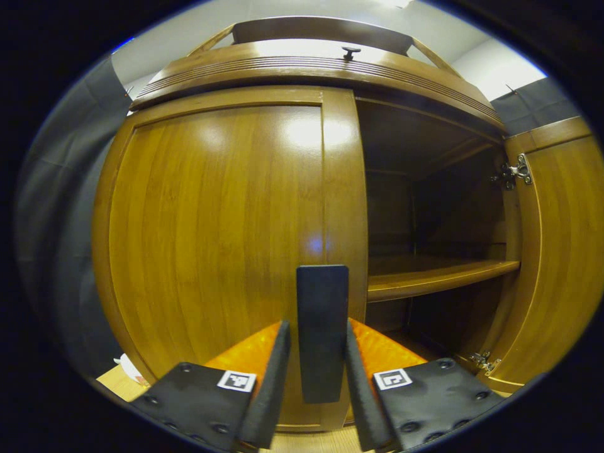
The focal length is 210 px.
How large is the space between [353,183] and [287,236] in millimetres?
70

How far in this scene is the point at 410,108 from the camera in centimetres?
18.0

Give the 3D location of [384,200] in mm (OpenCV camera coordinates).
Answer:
(230, -84, 528)

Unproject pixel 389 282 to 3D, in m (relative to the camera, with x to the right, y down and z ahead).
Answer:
(0.092, 0.068, 0.192)

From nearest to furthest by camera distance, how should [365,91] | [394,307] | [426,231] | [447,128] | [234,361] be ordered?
[234,361]
[365,91]
[447,128]
[426,231]
[394,307]

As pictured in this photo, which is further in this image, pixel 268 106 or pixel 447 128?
pixel 447 128

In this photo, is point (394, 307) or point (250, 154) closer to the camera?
point (250, 154)

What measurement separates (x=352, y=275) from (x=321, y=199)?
71mm

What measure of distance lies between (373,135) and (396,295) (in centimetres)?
26.7

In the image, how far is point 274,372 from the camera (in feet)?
0.229

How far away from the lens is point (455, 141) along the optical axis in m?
0.230

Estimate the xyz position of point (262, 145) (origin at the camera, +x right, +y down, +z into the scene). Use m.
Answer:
(-0.034, -0.078, 0.156)

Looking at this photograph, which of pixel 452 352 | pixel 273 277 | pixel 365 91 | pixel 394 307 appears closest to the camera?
pixel 273 277

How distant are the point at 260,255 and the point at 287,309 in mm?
53

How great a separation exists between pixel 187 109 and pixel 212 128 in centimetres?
5.2

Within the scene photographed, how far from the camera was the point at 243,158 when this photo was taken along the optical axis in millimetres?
155

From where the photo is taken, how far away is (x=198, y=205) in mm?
150

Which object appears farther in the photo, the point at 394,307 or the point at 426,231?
the point at 394,307

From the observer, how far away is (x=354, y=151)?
0.516 ft

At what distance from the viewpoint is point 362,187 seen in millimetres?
153

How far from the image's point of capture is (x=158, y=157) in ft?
0.490

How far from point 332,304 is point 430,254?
1.481 ft

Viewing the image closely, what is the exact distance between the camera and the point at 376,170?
494 millimetres
